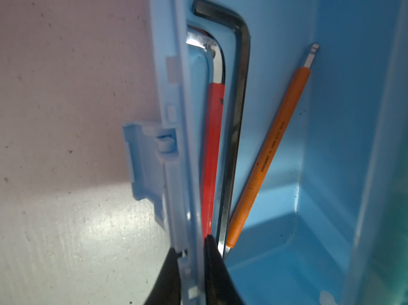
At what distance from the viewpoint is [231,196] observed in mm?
153

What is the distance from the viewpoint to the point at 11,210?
9.4 centimetres

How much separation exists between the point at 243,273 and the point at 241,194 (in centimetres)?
7.6

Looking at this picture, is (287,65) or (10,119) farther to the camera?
(287,65)

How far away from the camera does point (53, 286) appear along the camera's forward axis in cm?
11.4

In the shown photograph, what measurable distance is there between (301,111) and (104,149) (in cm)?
16.5

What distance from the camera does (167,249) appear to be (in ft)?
0.48

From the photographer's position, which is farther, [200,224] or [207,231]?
[207,231]

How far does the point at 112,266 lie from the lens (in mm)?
128

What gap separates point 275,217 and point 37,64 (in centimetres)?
21.8

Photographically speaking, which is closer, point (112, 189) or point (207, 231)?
point (112, 189)

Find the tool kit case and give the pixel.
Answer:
(173, 86)

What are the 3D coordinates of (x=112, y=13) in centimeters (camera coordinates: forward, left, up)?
(9.3, 5.3, 7.4)

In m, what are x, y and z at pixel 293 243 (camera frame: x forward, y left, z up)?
(0.198, -0.097, -0.094)

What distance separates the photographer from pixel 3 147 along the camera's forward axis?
8.6 cm

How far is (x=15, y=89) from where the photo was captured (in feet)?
0.27

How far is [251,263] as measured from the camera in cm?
18.2
